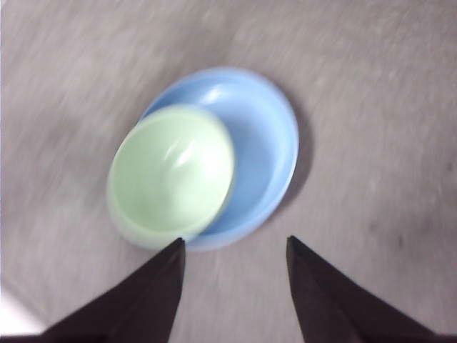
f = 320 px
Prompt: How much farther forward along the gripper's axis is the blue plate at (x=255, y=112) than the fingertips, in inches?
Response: 9.9 in along the approach axis.

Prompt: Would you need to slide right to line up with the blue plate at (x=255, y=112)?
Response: yes

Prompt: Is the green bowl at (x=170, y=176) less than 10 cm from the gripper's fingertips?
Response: no

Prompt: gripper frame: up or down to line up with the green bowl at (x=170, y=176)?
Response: It's down in the gripper's frame.

